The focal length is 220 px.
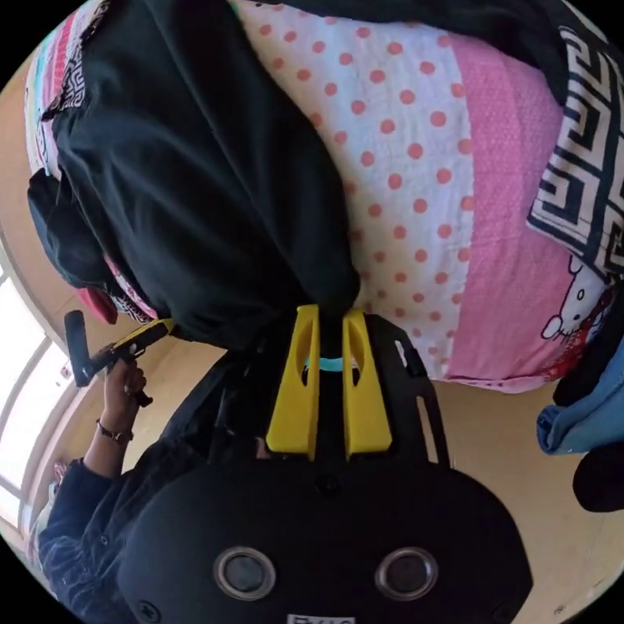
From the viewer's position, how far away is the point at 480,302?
12.4 centimetres

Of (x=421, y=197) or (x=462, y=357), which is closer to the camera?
(x=421, y=197)

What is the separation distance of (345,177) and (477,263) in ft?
0.325

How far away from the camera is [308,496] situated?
0.136 ft

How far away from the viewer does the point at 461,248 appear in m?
0.113

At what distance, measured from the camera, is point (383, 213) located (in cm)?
12.5

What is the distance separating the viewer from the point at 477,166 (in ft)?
0.269

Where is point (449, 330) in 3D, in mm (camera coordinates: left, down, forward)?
(-104, 14, 147)

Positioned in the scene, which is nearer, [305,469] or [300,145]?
[305,469]

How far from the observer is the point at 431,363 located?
0.571ft

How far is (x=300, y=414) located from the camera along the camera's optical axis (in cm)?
6.7

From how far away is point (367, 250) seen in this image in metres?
0.144

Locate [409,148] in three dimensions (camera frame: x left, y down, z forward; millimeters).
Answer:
(-52, -91, 95)

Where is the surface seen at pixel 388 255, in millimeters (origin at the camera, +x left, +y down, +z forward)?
(-51, -38, 139)

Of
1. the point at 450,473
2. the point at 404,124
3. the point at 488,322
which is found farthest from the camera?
the point at 488,322

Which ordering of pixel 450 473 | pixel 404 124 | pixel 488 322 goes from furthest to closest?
pixel 488 322 > pixel 404 124 > pixel 450 473

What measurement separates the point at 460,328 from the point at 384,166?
0.408ft

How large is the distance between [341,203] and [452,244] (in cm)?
7.3

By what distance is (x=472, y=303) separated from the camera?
0.416ft

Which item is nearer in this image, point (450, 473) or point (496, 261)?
point (450, 473)

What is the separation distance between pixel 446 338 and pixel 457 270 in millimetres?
58

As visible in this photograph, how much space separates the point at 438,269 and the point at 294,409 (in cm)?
12.1

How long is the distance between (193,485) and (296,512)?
0.092 feet
